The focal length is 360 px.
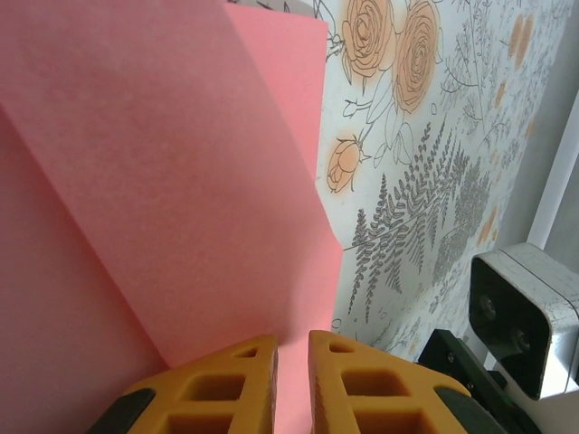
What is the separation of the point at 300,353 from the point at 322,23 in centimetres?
9.3

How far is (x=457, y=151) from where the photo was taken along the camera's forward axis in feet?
0.713

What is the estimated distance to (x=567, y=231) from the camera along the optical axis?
0.565 metres

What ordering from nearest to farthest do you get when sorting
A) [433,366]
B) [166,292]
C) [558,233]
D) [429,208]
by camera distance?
[166,292] < [433,366] < [429,208] < [558,233]

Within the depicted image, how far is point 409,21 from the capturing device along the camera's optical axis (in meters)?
0.121

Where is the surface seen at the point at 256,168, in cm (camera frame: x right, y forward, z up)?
(-0.6, 7.8, 1.1)

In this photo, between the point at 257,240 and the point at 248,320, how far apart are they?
21mm

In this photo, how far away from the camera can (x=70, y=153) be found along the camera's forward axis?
49 millimetres

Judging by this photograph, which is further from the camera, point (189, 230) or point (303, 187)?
point (303, 187)

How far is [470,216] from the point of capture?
31.3 centimetres

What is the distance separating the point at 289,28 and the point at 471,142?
206 mm

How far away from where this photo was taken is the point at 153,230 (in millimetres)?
62

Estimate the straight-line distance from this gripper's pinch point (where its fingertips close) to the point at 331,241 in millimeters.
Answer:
39

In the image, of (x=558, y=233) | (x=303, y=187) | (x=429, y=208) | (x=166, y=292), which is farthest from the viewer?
(x=558, y=233)

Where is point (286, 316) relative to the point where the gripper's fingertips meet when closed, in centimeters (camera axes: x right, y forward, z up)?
(-0.2, 0.7, 0.7)

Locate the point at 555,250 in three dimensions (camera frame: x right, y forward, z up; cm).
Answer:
(44.0, 57.4, -5.5)

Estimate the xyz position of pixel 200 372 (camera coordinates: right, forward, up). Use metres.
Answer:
(-0.017, 0.071, -0.031)

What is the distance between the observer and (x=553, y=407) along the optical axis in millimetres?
132

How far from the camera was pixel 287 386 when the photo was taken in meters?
0.109

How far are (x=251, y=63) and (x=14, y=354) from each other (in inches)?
2.48

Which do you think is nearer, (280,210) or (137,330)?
(137,330)

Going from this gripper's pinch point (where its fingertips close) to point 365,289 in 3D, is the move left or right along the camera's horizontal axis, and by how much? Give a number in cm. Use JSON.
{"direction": "right", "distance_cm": 3.4}

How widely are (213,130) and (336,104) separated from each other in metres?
0.048

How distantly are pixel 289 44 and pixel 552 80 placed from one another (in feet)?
1.974

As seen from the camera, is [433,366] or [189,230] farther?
[433,366]

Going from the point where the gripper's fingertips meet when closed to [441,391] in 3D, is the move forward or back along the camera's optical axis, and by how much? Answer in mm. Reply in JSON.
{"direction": "back", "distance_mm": 32}

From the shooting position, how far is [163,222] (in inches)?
2.50
